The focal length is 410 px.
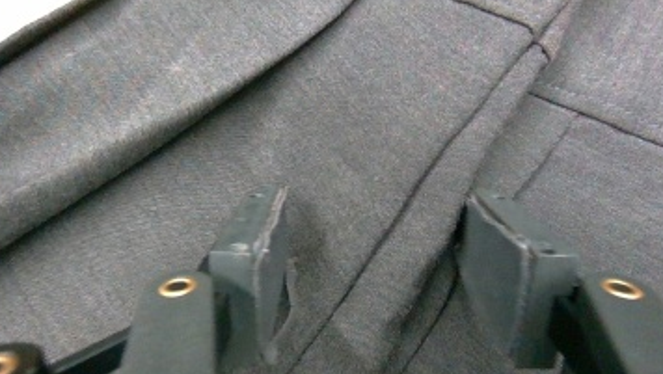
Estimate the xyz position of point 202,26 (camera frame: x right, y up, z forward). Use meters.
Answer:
(-0.045, 0.056, 0.142)

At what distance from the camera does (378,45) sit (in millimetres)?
129

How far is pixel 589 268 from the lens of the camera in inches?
3.77

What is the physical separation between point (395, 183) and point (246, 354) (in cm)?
5.2

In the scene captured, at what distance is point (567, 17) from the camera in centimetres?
12.5

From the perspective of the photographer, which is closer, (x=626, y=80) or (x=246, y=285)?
(x=246, y=285)

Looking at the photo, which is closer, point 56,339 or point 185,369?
point 185,369

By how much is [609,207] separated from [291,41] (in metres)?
0.106

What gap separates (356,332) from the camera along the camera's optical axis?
3.30 inches

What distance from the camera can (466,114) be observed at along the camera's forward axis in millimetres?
106

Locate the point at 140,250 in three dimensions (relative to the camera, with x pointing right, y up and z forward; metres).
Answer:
(-0.046, -0.015, 0.098)

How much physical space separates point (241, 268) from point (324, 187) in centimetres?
4.1

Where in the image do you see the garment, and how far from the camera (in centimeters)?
[362,88], 11.9 centimeters

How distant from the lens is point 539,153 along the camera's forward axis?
0.103 meters

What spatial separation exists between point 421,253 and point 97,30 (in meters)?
0.140

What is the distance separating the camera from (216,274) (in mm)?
67

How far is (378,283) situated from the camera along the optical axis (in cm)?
8.8

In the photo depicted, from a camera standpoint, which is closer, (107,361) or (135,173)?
(107,361)
